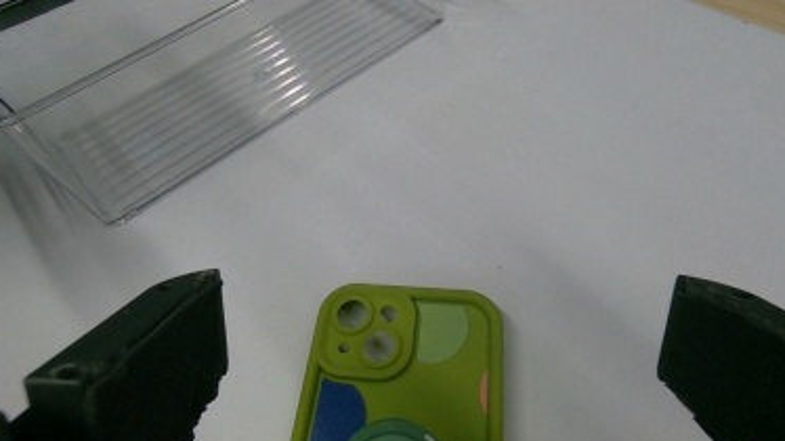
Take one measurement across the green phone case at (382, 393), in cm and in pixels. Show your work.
True size ≈ 7.5 cm
Endpoints: (301, 393), (502, 393)
Size in pixels = 502 - 301 = 201 px
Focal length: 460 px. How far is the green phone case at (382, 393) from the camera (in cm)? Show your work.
Depth = focal length * true size / size in pixels = 460 * 7.5 / 201 = 17.2 cm
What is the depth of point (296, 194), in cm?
24.4
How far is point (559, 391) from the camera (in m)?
0.177
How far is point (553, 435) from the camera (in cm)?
16.9
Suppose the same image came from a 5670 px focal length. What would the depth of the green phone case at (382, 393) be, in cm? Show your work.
Depth = focal length * true size / size in pixels = 5670 * 7.5 / 201 = 211.6 cm
